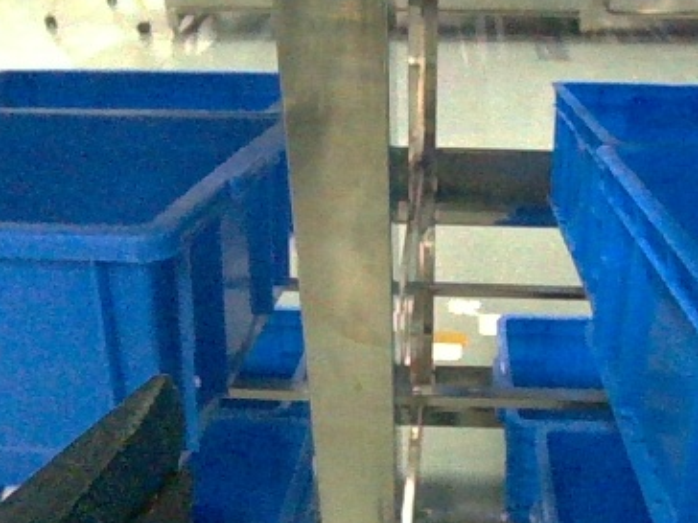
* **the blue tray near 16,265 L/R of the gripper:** left
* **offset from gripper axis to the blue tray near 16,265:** 9.3 inches to the left, then 6.2 inches down
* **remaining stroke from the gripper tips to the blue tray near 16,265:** 10.8 inches
